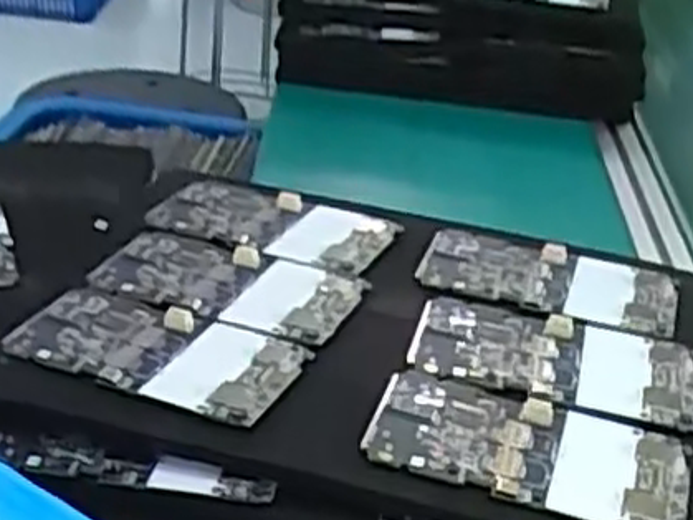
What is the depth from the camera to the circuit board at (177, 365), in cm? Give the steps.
Edge pixels: (32, 315), (285, 391)
Physical size across the line of sight ≈ 11.9 cm
Apparent size = √((285 − 32)² + (391 − 315)²) = 264 px
Focal length ≈ 1100 px
Depth = focal length × physical size ÷ apparent size = 1100 × 11.9 ÷ 264 = 49.6 cm
